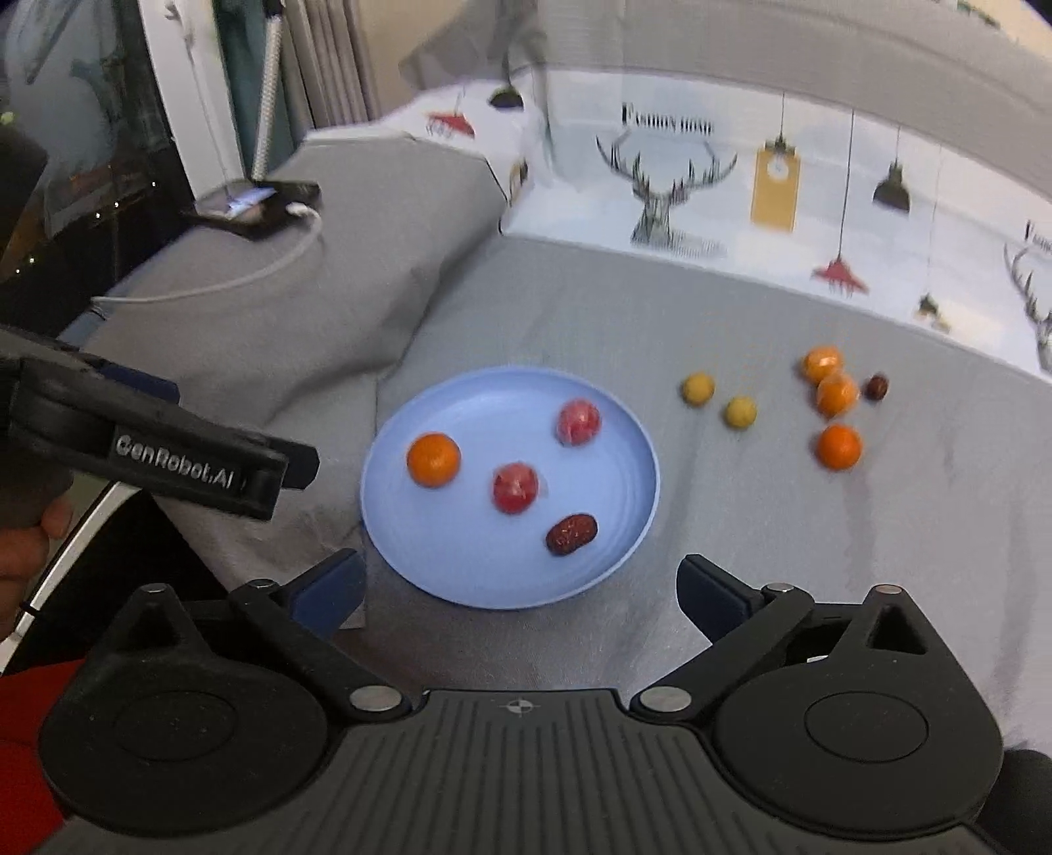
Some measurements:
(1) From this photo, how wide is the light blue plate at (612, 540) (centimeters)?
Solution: 19.6cm
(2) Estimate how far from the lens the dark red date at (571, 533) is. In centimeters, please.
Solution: 29.4cm
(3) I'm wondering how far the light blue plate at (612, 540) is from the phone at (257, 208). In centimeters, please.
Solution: 37.7cm
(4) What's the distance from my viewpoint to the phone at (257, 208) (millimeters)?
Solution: 332mm
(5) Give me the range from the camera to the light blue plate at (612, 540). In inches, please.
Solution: 11.7in
